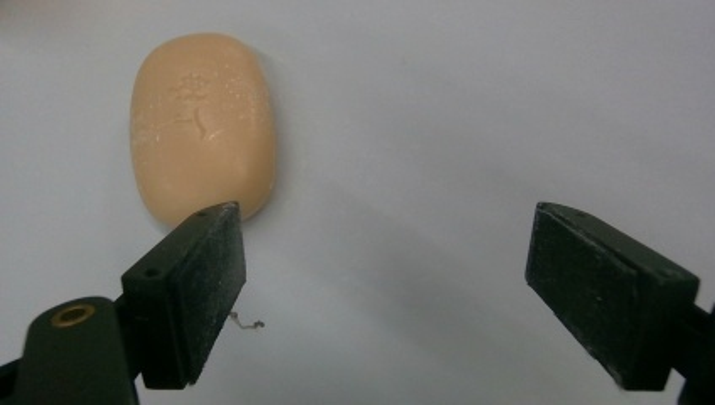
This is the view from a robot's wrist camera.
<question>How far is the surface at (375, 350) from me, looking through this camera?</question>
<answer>Looks like 5.4 inches.</answer>
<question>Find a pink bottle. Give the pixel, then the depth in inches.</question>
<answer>I can't answer that: there isn't a pink bottle in the photo.</answer>
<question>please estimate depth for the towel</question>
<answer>I can't see the towel here.</answer>
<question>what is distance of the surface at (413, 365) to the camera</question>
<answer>The depth is 5.3 inches.</answer>
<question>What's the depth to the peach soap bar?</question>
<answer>About 5.5 inches.</answer>
